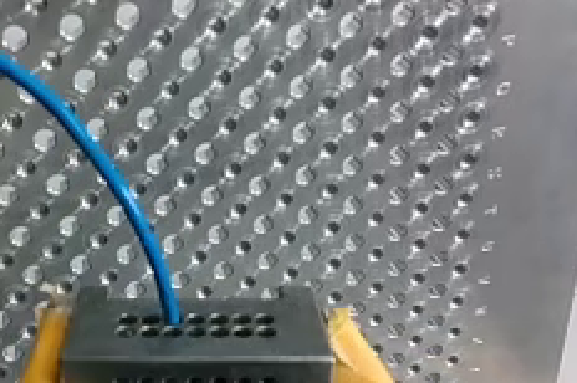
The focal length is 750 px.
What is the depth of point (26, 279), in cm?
31.9
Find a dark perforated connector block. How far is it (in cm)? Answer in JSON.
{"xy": [242, 361], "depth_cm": 11.1}
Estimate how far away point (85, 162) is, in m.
0.29
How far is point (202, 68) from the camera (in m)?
0.28
